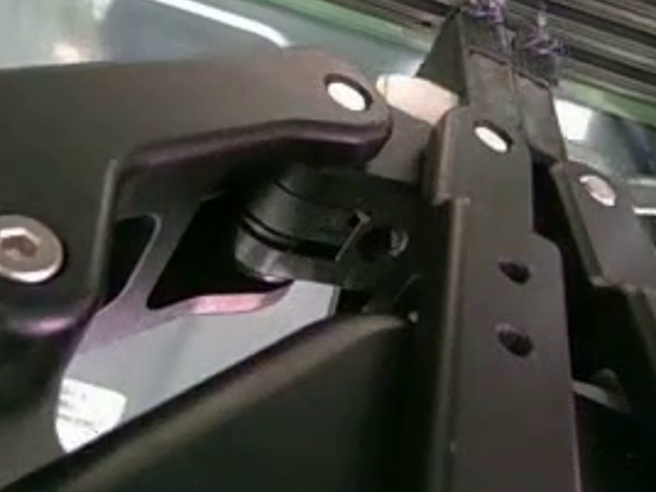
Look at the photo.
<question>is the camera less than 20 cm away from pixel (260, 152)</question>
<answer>Yes.</answer>
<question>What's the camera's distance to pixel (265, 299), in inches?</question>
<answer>Roughly 4.4 in.</answer>
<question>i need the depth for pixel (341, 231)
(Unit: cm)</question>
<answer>It's about 11.2 cm away.</answer>
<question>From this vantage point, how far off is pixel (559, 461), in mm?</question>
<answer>About 72 mm.</answer>
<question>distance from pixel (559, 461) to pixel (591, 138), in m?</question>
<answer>They're about 0.165 m apart.</answer>
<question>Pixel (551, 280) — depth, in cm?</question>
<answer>9.4 cm.</answer>
